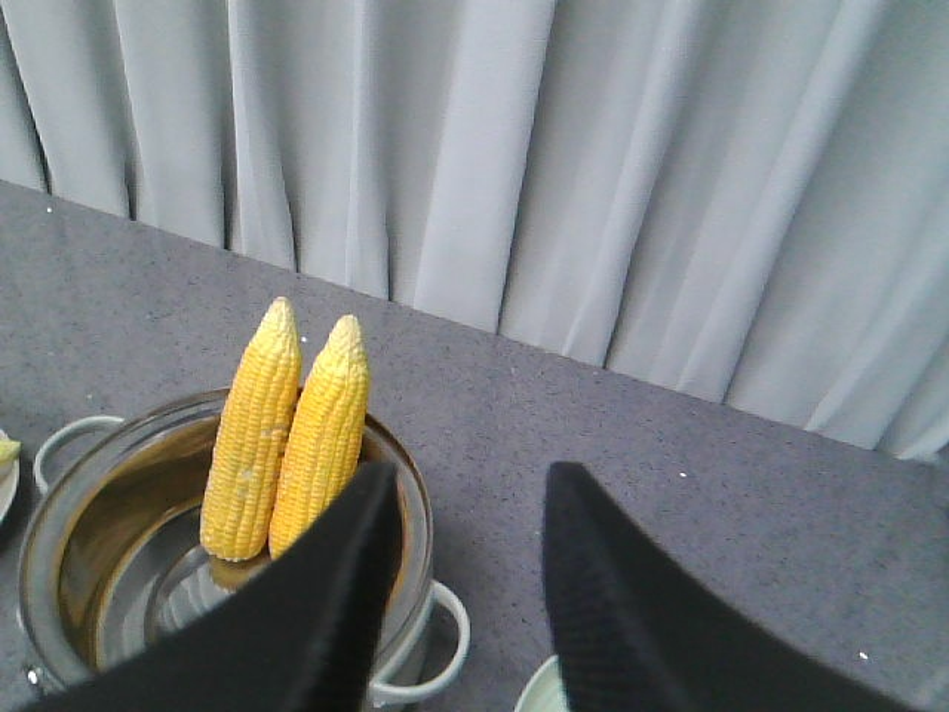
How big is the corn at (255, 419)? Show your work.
True size ~ 17.9 cm
Edges: (226, 558), (282, 298)
Size in pixels = sqrt((282 - 226)**2 + (558 - 298)**2) = 266 px
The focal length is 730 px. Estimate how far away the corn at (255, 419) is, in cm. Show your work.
Depth = focal length * true size / size in pixels = 730 * 17.9 / 266 = 49.1 cm
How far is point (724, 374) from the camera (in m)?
0.736
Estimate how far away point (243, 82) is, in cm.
69.9
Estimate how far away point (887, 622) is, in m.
0.580
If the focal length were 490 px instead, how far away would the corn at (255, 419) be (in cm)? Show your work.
Depth = focal length * true size / size in pixels = 490 * 17.9 / 266 = 33.0 cm
